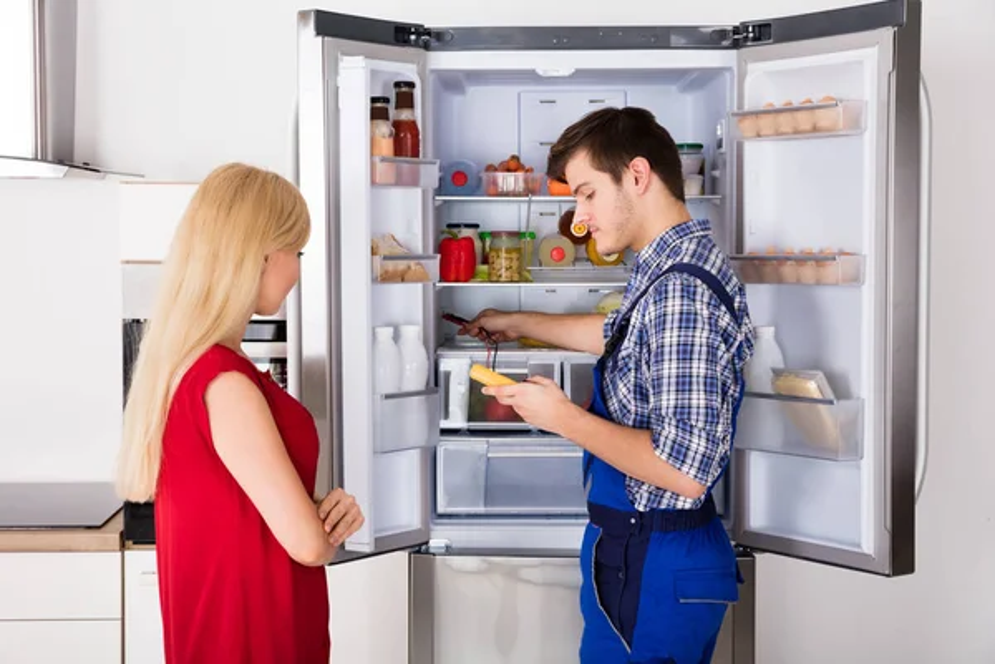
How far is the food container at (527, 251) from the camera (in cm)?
296.7
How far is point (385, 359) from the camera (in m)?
2.514
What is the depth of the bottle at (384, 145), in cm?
247.5
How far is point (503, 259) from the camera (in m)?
2.883
